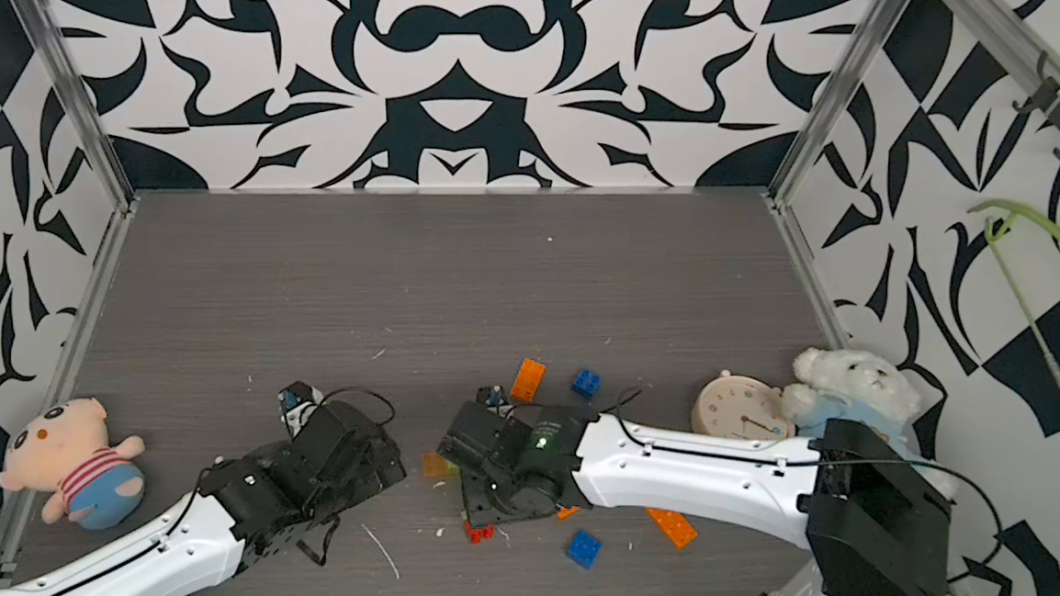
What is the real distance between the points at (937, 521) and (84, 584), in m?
0.583
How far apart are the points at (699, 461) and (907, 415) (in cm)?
57.5
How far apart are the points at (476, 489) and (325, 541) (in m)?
0.167
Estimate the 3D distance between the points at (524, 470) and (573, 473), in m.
0.045
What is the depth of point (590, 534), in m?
0.853
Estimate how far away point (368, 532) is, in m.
0.861
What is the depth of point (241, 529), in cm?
55.1
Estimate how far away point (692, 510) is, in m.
0.528
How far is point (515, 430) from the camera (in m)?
0.660
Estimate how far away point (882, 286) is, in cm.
102.1
